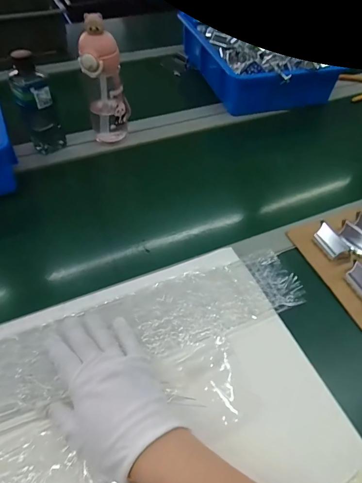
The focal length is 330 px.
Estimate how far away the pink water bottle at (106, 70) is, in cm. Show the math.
Endpoints: (89, 13), (117, 142)
Actual size ~ 23.3 cm
Size in pixels = sqrt((117 - 89)**2 + (142 - 13)**2) = 132 px
Depth = focal length * actual size / size in pixels = 330 * 23.3 / 132 = 58.2 cm
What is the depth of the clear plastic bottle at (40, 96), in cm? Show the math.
Endpoints: (15, 49), (52, 152)
Actual size ~ 19.2 cm
Size in pixels = sqrt((52 - 15)**2 + (152 - 49)**2) = 109 px
Depth = focal length * actual size / size in pixels = 330 * 19.2 / 109 = 58.1 cm
